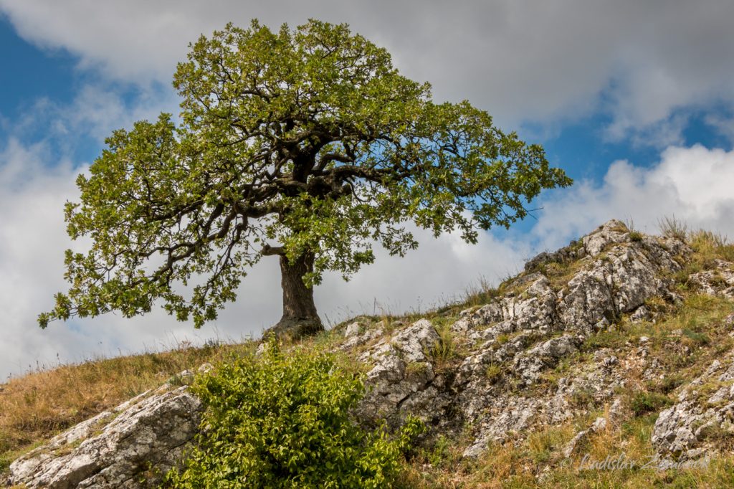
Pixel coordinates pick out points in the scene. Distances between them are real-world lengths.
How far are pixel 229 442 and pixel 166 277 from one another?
12.1m

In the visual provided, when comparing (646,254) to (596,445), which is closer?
(596,445)

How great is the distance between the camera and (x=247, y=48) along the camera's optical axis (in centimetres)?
2264

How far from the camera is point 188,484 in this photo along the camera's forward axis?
11.7m

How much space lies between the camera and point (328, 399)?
468 inches

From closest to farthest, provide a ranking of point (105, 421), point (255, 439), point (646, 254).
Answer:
point (255, 439)
point (105, 421)
point (646, 254)

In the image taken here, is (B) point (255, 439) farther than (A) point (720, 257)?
No

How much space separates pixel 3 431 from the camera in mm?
17703

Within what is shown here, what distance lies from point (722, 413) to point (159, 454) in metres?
12.6

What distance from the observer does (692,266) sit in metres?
20.4

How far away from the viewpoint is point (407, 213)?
772 inches

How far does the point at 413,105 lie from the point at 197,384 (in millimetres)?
12856

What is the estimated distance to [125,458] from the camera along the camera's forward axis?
1341 cm

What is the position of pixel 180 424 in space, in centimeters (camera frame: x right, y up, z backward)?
(-466, -448, -1411)

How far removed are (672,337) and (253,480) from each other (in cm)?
1214

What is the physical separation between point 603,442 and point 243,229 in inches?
650

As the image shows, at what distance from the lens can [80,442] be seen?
14.6 meters

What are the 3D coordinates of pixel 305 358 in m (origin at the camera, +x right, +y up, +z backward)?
(-1.43, -2.64, -13.16)

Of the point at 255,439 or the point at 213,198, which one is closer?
the point at 255,439

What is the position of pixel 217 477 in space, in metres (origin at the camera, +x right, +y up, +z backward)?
(-3.06, -4.76, -11.59)

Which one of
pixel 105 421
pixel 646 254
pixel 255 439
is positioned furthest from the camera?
pixel 646 254

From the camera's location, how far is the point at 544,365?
53.1 feet

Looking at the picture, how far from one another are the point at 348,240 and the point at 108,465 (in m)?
10.1
